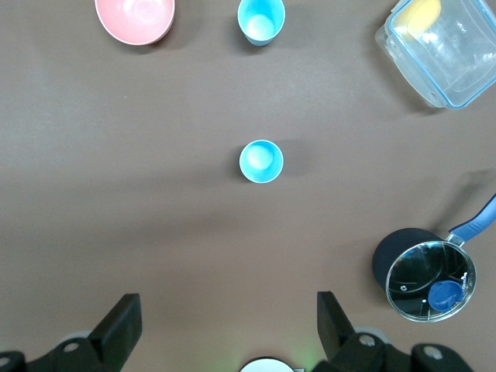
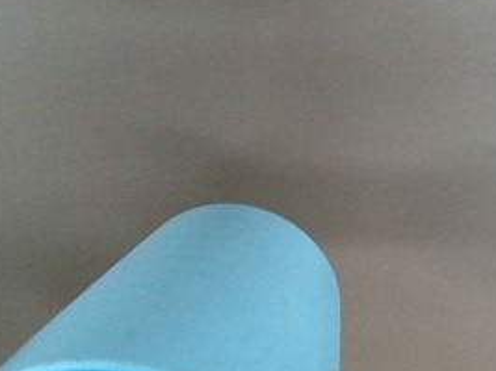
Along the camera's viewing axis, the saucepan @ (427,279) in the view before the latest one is five hundred eighty-five millimetres out.
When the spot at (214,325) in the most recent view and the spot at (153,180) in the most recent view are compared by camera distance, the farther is the spot at (153,180) in the most recent view.
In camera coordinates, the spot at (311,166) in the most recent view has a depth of two hundred eighty-five millimetres.
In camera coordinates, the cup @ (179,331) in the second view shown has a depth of one hundred thirty-four millimetres.
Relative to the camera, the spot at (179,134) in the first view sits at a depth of six hundred millimetres.
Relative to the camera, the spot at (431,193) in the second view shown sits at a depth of two hundred seventy-nine millimetres.
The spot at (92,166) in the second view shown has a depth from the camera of three hundred six millimetres.
